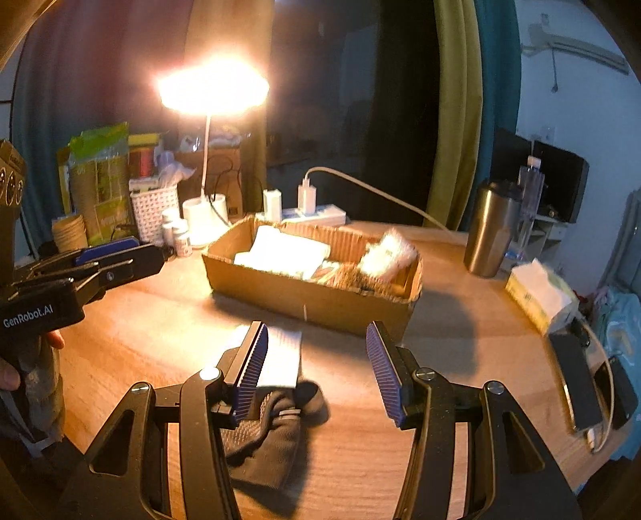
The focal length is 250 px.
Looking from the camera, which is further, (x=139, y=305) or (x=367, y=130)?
(x=367, y=130)

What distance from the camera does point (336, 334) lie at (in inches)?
10.61

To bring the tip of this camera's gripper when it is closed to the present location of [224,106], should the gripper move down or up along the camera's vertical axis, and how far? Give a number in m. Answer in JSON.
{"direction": "up", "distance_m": 0.265}

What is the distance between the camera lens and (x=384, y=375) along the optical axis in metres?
0.087

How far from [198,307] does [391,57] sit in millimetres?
1043

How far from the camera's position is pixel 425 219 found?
0.944 meters

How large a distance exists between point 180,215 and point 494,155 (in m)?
1.509

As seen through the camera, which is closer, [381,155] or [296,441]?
[296,441]

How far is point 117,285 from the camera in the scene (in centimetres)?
10.4

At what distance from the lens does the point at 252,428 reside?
0.148 meters

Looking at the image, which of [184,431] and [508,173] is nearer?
[184,431]

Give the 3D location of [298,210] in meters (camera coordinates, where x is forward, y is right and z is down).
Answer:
(0.538, -0.042, -0.113)

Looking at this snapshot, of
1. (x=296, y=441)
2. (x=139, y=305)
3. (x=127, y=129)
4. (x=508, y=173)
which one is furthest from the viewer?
(x=508, y=173)

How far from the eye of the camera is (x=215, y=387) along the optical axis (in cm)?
6.9

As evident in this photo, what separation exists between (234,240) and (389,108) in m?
0.800

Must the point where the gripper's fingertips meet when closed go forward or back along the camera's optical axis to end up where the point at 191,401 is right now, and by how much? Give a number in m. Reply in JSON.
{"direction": "back", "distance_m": 0.071}

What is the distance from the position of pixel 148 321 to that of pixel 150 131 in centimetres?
59.2

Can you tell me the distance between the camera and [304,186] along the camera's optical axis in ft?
1.677

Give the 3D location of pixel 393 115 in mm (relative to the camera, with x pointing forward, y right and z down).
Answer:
(792, 289, -556)

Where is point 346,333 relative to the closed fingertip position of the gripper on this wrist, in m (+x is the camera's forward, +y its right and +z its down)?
(0.142, 0.032, 0.045)

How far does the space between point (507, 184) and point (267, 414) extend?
0.446 metres

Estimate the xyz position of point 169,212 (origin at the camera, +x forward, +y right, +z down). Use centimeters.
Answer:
(38.5, -27.0, -8.9)

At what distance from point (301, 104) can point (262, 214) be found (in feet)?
1.589

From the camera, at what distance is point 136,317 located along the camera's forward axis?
259mm

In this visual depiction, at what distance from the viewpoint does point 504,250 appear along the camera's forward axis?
0.330 meters

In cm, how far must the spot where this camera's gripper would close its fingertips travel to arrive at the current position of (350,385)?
11.9

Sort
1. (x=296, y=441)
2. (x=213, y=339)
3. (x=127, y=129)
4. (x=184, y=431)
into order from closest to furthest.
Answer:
(x=184, y=431)
(x=296, y=441)
(x=213, y=339)
(x=127, y=129)
